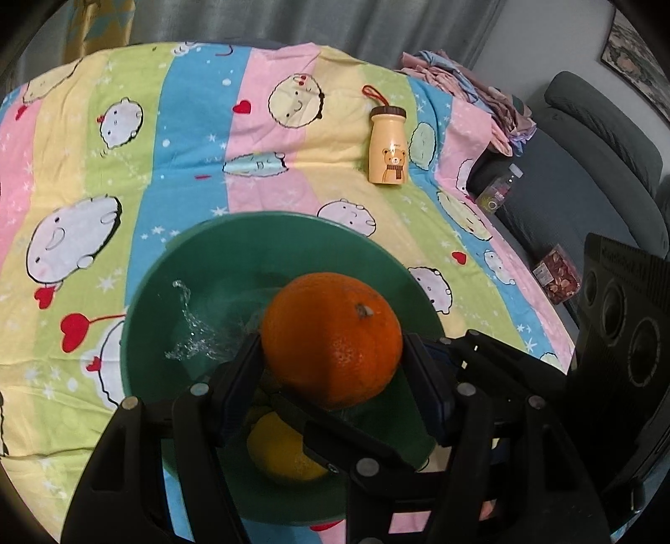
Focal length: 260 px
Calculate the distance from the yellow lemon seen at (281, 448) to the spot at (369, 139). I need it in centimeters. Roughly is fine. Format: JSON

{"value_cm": 47}

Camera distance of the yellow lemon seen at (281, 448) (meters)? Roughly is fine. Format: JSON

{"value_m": 0.12}

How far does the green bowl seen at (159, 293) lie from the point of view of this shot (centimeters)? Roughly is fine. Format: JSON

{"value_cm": 13}

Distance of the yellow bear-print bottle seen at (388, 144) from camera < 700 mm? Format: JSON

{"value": true}

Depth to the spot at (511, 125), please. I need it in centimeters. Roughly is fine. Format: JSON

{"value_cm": 45}

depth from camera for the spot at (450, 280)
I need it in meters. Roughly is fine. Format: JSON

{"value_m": 0.32}

